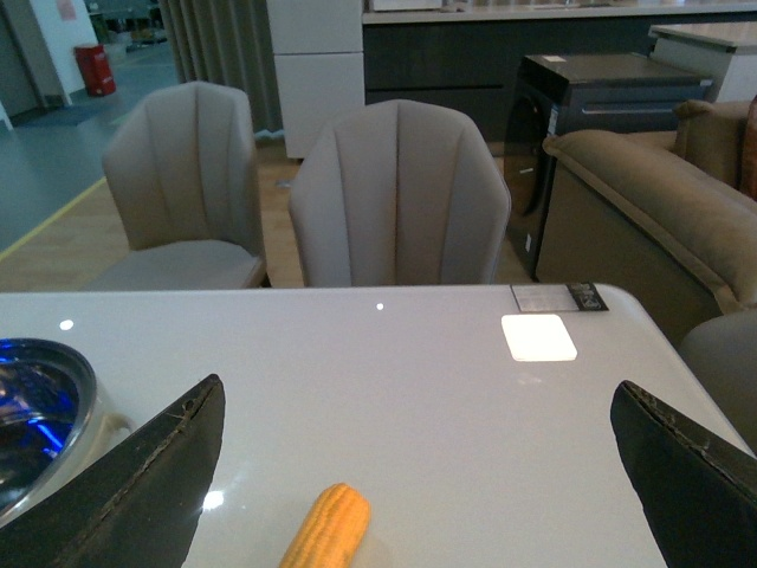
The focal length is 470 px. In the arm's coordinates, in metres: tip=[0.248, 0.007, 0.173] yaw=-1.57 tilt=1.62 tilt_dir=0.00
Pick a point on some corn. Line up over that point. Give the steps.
Corn: at (325, 525)
Spot straight below the gripper: below the image
Gap right in the image ≈ -0.059 m
Gap up in the image ≈ 0.167 m
Image right, in the arm's axes = (cos(yaw), sin(yaw)) = (cos(-1.57), sin(-1.57)) = (0.001, -1.000)
Image up, in the arm's axes = (-sin(yaw), cos(yaw)) = (1.000, 0.001)
Move = gap right · image right + gap up · image up = -0.059 · (0.001, -1.000) + 0.167 · (1.000, 0.001) = (0.167, 0.059) m
Target = tip + move = (0.248, 0.007) + (0.167, 0.059) = (0.415, 0.066) m
Length of the move = √(0.167² + 0.059²) = 0.177 m
Lined up before moving (within 0.02 m)? 0.177 ≥ 0.02, so no
